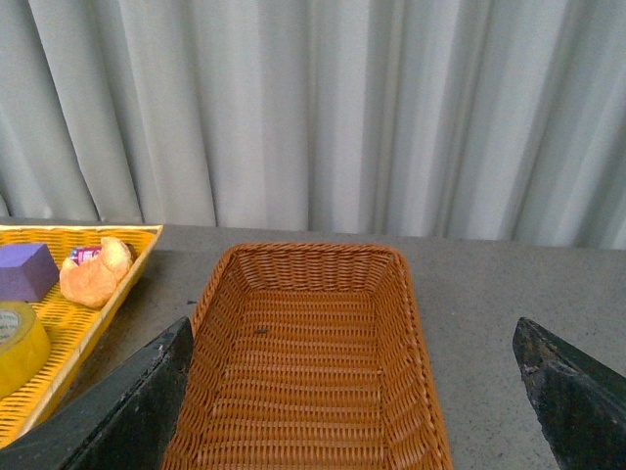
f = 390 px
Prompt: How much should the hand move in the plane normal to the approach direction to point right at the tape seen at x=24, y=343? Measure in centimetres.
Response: Move the gripper 31.5 cm left and 23.0 cm down.

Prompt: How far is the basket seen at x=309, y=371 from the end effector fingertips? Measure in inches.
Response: I estimate 13.4 in.

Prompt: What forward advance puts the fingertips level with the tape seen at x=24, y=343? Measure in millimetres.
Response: 223 mm forward.

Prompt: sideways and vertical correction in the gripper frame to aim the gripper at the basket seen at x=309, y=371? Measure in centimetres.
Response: You'd move 1.3 cm left and 26.3 cm down.

